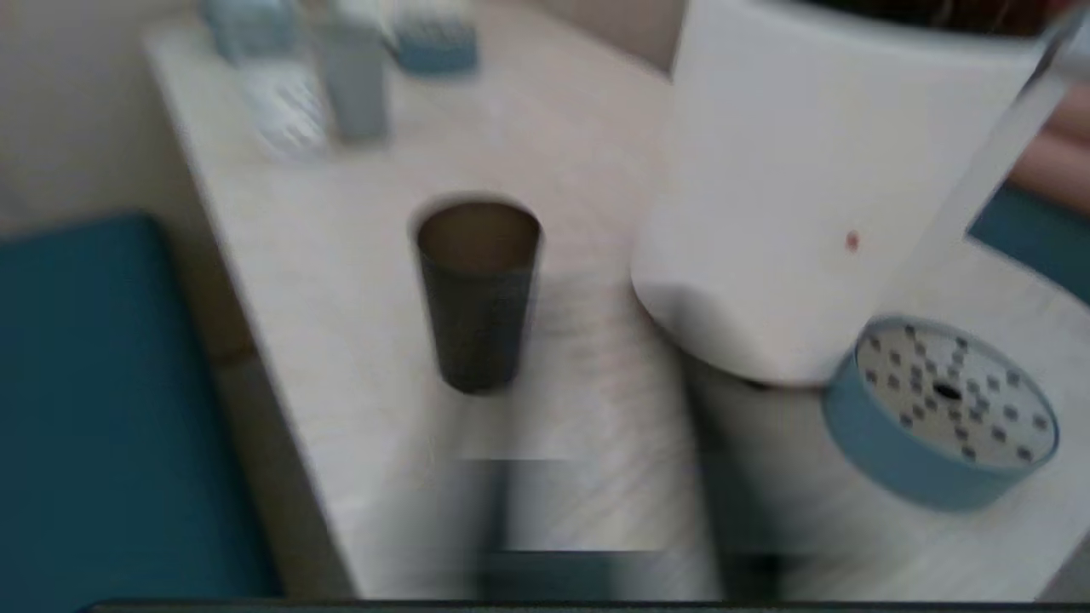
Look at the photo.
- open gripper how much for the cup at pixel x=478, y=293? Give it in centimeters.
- 6.3 centimeters
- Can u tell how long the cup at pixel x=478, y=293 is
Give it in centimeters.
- 12.9 centimeters
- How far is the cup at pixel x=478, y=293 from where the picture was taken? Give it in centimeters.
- 30.9 centimeters
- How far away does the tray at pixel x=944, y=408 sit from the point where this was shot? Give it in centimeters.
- 34.5 centimeters
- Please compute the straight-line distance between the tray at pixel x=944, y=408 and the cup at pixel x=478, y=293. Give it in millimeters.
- 300 millimeters
